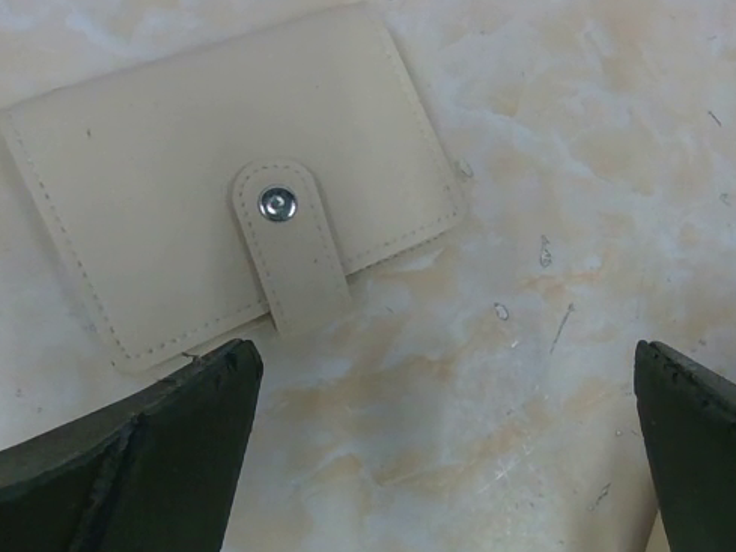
> Quick one: depth of the card holder at pixel <170, 160>, in centimetres?
The card holder at pixel <170, 160> has a depth from the camera of 17.4 cm.
> How far is the card holder at pixel <170, 160> located from the point at <501, 81>, in centimetres?
Measured point to point, the card holder at pixel <170, 160> and the point at <501, 81> are 11.0 cm apart.
> Please tell me the depth of the point at <687, 89> as seen from the camera. In centimetres, please.
The estimated depth of the point at <687, 89> from the camera is 23.0 cm.
> Can you tell how far the point at <604, 360> is from the camera, in centimetres?
Along the camera's viewing axis, the point at <604, 360> is 21.0 cm out.
> What depth does the camera see the point at <241, 47> at, in centimetres?
The image puts the point at <241, 47> at a depth of 18.3 cm.
> Is it the point at <264, 488> or the point at <501, 81> that's closer to the camera?
In this photo, of the point at <264, 488> and the point at <501, 81>, the one closer to the camera is the point at <264, 488>.
> Estimate the distance from the camera to the point at <88, 369>. In centimetres, please.
Along the camera's viewing axis, the point at <88, 369> is 18.1 cm out.
